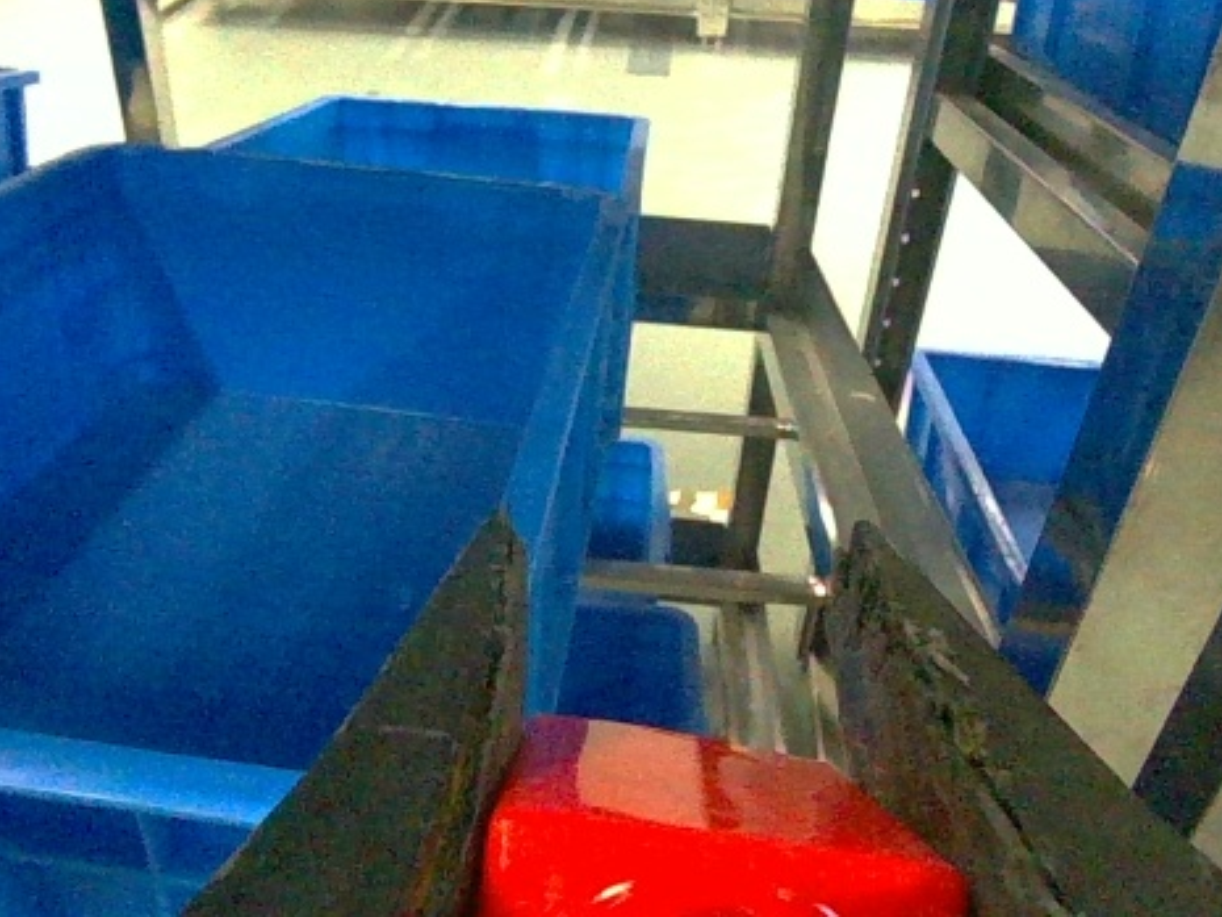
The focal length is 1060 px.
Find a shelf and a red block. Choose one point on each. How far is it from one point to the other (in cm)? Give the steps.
Shelf: pixel (808, 130), depth ≈ 97.3 cm
Red block: pixel (710, 823), depth ≈ 7.2 cm
Offset across the image ≈ 29.1 cm
Depth offset = 97.3 - 7.2 = 90.1 cm
Distance = sqrt(offset across the image^2 + depth offset^2) = sqrt(29.1^2 + 90.1^2) = 94.7 cm
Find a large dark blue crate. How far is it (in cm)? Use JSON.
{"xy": [122, 447], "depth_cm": 62.5}
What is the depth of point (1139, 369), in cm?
26.6
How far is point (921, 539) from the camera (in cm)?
60.4
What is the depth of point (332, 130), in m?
1.012
